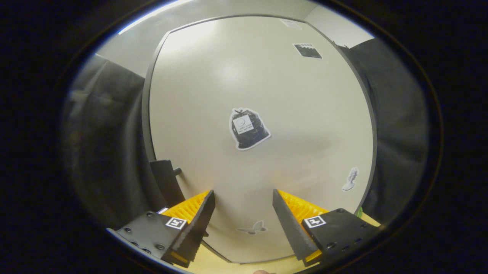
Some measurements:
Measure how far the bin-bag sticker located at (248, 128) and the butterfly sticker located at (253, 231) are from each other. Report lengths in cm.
16.7
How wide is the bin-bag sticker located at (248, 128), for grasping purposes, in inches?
1.4
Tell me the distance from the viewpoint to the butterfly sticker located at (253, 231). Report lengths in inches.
5.4
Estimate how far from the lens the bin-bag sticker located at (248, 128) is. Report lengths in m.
0.129
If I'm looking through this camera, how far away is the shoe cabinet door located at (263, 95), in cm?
12.7
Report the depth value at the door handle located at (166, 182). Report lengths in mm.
98
